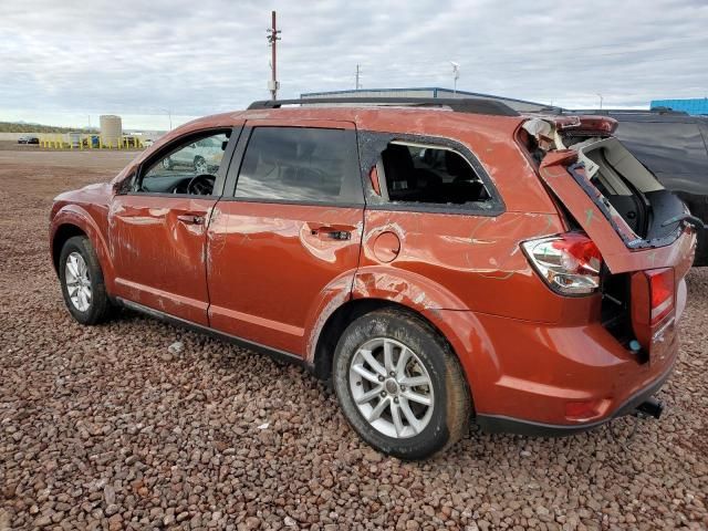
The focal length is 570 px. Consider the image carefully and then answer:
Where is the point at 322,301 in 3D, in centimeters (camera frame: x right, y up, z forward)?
(-16, -19, 292)

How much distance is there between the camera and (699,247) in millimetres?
5453

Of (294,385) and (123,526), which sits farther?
(294,385)

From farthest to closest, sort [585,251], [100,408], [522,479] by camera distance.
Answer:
[100,408]
[522,479]
[585,251]

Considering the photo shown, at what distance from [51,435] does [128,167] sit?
2.06 metres

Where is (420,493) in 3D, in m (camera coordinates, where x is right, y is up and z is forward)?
(0.31, -1.05, 2.61)

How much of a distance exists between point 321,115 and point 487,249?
52.2 inches

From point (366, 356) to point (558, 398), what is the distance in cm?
93

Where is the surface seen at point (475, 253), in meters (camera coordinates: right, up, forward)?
(0.52, 0.05, 2.44)

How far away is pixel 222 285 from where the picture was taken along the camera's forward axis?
343cm

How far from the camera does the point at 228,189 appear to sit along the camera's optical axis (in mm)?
3447

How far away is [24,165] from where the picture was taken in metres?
25.5

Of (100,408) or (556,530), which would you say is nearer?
(556,530)

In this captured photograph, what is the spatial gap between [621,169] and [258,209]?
2.07m

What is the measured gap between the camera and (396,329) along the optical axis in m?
2.68

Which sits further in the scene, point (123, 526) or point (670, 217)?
point (670, 217)

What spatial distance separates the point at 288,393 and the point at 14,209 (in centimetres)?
1086

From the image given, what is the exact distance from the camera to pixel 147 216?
3.86 metres

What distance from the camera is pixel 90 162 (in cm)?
3017

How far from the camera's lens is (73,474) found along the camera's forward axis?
267 centimetres

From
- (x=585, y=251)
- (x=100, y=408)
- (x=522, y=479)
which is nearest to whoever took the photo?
(x=585, y=251)

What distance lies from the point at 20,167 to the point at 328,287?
84.0 feet

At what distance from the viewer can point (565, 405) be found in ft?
7.68
